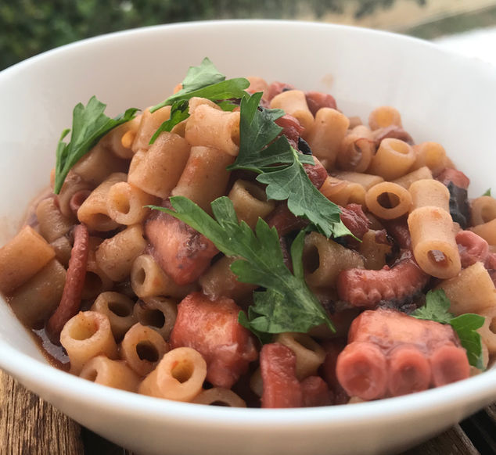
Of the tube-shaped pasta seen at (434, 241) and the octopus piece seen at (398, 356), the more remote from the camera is the tube-shaped pasta.
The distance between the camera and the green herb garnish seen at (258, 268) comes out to 18.2 centimetres.
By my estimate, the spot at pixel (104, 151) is 22.3 centimetres from the camera.
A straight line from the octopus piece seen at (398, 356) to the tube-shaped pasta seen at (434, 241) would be 3.6 centimetres long.
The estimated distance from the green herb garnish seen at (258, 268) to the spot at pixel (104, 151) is 6.2 centimetres.
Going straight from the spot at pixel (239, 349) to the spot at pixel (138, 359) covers 2.5 centimetres.
